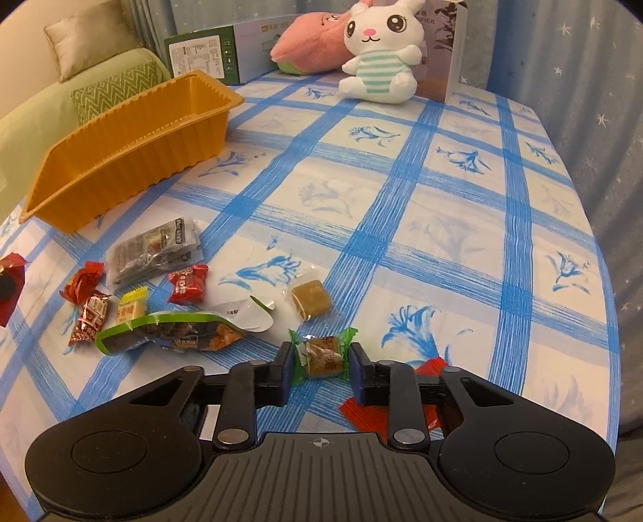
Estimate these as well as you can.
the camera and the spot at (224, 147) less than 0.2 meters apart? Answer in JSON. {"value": false}
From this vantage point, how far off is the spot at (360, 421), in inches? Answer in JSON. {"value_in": 5.5}
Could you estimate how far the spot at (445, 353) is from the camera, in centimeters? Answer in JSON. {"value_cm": 17.0}
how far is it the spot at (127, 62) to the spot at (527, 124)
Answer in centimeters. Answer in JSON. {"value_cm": 151.9}
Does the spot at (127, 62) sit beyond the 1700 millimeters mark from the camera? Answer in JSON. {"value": false}
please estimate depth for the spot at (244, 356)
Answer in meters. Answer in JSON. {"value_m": 0.175}
